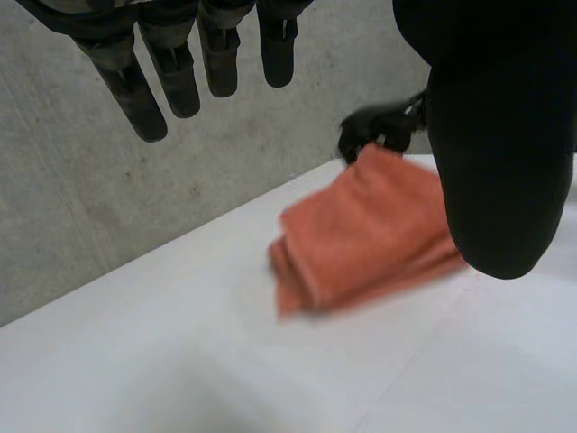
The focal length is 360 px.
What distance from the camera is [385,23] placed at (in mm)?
1090

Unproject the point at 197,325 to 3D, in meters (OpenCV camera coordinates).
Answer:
(-0.107, 0.123, 0.412)

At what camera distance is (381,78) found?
1117 millimetres

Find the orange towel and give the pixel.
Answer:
(369, 230)

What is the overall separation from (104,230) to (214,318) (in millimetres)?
338

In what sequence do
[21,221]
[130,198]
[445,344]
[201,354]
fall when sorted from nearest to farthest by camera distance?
[445,344], [201,354], [21,221], [130,198]

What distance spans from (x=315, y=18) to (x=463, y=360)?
0.882 meters

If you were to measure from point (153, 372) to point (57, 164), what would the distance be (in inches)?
15.87

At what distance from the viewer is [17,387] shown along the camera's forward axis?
388 mm

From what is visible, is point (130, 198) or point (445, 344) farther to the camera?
point (130, 198)

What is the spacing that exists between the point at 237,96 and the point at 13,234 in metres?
0.489

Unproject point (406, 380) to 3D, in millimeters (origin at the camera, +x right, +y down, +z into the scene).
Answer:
(91, 125, 274)

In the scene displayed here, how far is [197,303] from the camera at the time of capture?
0.457 metres

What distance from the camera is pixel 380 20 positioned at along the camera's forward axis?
42.34 inches

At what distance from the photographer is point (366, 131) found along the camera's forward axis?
48.2 centimetres

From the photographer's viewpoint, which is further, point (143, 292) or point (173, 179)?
point (173, 179)

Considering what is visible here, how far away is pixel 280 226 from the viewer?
2.060 feet

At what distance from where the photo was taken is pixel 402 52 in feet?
3.851
